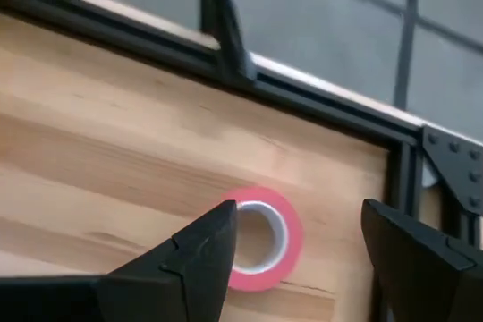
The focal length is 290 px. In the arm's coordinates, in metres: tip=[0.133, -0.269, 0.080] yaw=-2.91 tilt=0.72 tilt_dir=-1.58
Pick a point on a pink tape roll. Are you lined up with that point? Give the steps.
Pink tape roll: pixel (258, 241)
Spot straight below the gripper: (264, 233)
Offset right in the picture ≈ -0.003 m
Offset up in the picture ≈ -0.005 m
Picture right, in the arm's axes = (cos(yaw), sin(yaw)) = (cos(-2.91), sin(-2.91)) = (-0.973, -0.230)
Picture up, in the arm's axes = (-sin(yaw), cos(yaw)) = (0.230, -0.973)
Move = offset right · picture right + offset up · picture up = -0.003 · (-0.973, -0.230) + (-0.005) · (0.230, -0.973) = (0.002, 0.006) m
Target = tip + move = (0.133, -0.269) + (0.002, 0.006) = (0.135, -0.263) m
Distance to move = √(0.002² + 0.006²) = 0.006 m
Lined up (within 0.02 m)? 0.006 < 0.02, so yes
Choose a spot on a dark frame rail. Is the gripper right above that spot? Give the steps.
Dark frame rail: pixel (325, 94)
Spot straight below the gripper: (264, 233)
Offset right in the picture ≈ 0.040 m
Offset up in the picture ≈ 0.100 m
Picture right, in the arm's axes = (cos(yaw), sin(yaw)) = (cos(-2.91), sin(-2.91)) = (-0.973, -0.230)
Picture up, in the arm's axes = (-sin(yaw), cos(yaw)) = (0.230, -0.973)
Move = offset right · picture right + offset up · picture up = 0.040 · (-0.973, -0.230) + 0.100 · (0.230, -0.973) = (-0.016, -0.106) m
Target = tip + move = (0.133, -0.269) + (-0.016, -0.106) = (0.117, -0.375) m
Distance to move = √((-0.016)² + (-0.106)²) = 0.107 m
Lined up (within 0.02 m)? 0.107 ≥ 0.02, so no
